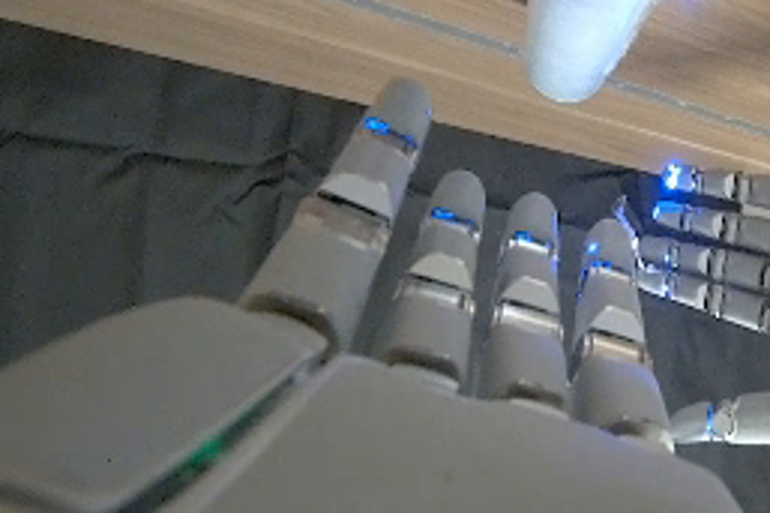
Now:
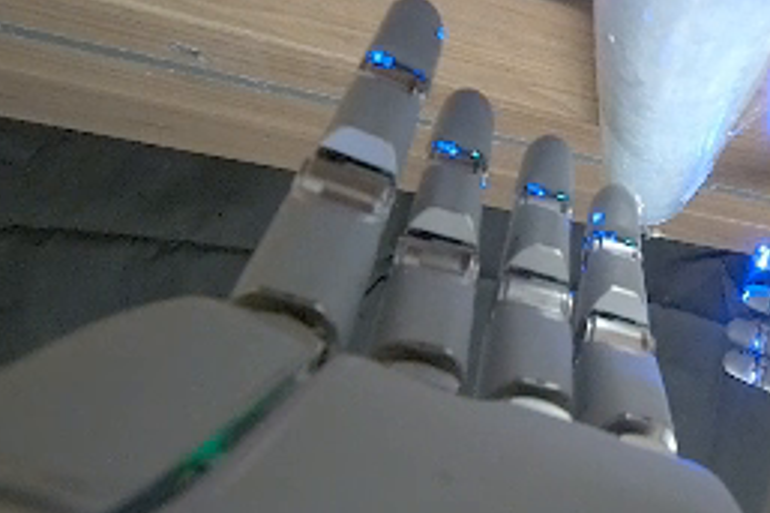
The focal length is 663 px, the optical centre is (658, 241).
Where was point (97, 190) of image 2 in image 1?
out of view
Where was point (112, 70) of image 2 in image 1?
out of view
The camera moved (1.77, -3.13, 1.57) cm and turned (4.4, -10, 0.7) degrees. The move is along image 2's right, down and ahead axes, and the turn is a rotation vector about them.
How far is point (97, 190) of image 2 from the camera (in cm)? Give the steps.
Same point in image 1: out of view, so can't triangulate
Depth by eye ~ 59.2 cm
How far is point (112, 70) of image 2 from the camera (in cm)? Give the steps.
Same point in image 1: out of view, so can't triangulate
Depth by eye ~ 35.0 cm
